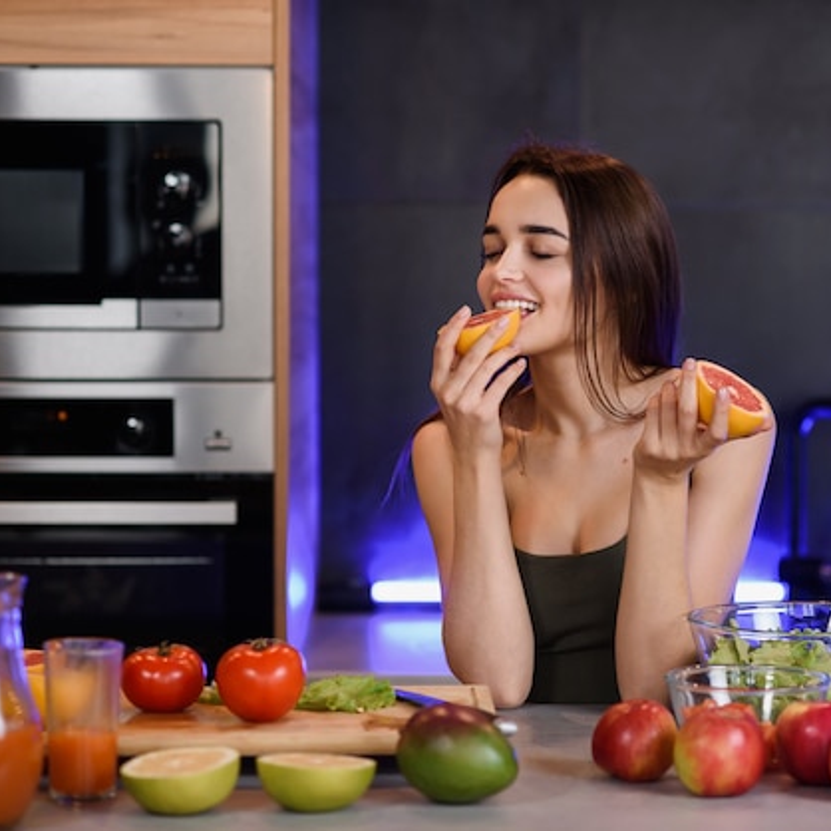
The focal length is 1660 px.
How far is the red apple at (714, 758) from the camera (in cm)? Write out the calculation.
Edge pixels: (673, 754), (766, 754)
True size: about 8.6 cm
Size in pixels = 766 - 673 = 93 px
Distance from the camera = focal length * true size / size in pixels = 1660 * 8.6 / 93 = 153.5 cm
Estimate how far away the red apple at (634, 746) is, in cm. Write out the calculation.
Edge pixels: (591, 740), (675, 740)
True size: about 7.9 cm
Size in pixels = 675 - 591 = 84 px
Distance from the camera = focal length * true size / size in pixels = 1660 * 7.9 / 84 = 156.1 cm
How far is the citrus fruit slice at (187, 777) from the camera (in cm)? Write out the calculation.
Edge pixels: (121, 779), (239, 771)
True size: about 10.4 cm
Size in pixels = sqrt((239 - 121)^2 + (779 - 771)^2) = 118 px
Distance from the camera = focal length * true size / size in pixels = 1660 * 10.4 / 118 = 146.3 cm
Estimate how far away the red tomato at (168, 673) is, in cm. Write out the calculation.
Edge pixels: (121, 678), (205, 678)
True size: about 8.8 cm
Size in pixels = 205 - 121 = 84 px
Distance from the camera = focal length * true size / size in pixels = 1660 * 8.8 / 84 = 173.9 cm
